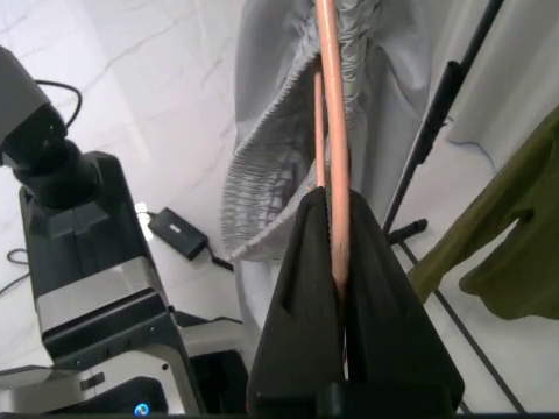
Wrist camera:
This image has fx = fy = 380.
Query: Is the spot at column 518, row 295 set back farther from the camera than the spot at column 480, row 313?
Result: No.
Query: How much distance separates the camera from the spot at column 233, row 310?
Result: Approximately 1183 mm.
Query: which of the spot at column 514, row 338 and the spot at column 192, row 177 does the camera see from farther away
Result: The spot at column 192, row 177.
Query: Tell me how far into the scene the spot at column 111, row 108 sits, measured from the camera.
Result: Approximately 1636 mm.
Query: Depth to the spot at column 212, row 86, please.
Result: Approximately 1702 mm.
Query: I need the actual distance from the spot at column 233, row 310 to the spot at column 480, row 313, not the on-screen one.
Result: Approximately 792 mm.
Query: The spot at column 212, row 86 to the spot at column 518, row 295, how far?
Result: Approximately 1450 mm.
